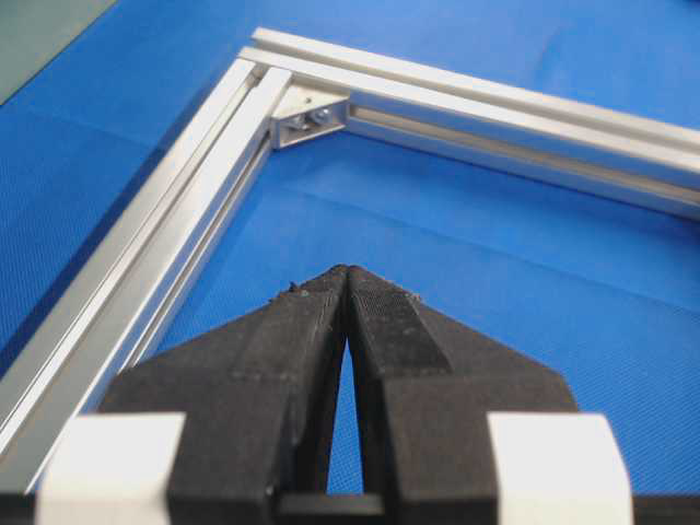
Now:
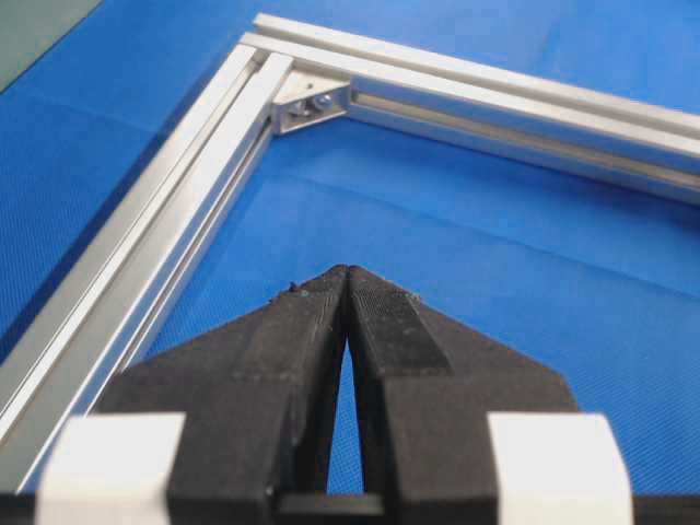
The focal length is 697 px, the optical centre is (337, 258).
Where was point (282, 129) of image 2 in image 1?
[281, 143]
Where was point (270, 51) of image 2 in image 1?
[270, 66]
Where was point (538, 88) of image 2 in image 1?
[538, 102]
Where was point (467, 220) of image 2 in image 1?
[467, 235]
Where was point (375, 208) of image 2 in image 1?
[375, 223]
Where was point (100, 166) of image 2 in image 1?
[99, 180]
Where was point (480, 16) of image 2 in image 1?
[479, 31]
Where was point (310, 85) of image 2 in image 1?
[308, 100]
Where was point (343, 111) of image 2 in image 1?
[342, 125]
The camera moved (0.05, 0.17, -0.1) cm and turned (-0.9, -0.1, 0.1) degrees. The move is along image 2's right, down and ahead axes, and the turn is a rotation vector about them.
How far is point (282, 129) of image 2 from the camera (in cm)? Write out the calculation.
In image 1: (281, 143)
Lens distortion: small
Corrected for the turn = (281, 143) rotated by (0.9, 0.1, -0.1) degrees = (282, 132)
Shift in y = 132 − 129 = 3 px, too small to triangulate
Depth by eye ≈ 33.0 cm
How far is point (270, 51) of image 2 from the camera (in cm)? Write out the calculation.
In image 1: (270, 66)
Lens distortion: small
Corrected for the turn = (270, 66) rotated by (0.9, 0.1, -0.1) degrees = (271, 54)
Shift in y = 54 − 51 = 3 px, too small to triangulate
Depth by eye ≈ 34.4 cm
